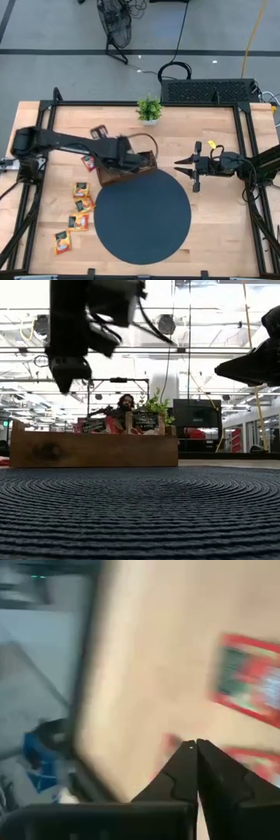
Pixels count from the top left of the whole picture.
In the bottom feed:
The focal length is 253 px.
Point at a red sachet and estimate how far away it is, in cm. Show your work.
Pixel: (260, 680)
Endpoints: (246, 714), (266, 641)
Size in the image = √((266 - 246)² + (714 - 641)²) = 76 px
Physical size ≈ 6.4 cm
Depth = focal length × physical size / size in the image = 253 × 6.4 / 76 = 21.3 cm
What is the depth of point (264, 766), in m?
0.216
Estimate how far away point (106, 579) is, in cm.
29.9
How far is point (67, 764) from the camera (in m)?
0.432
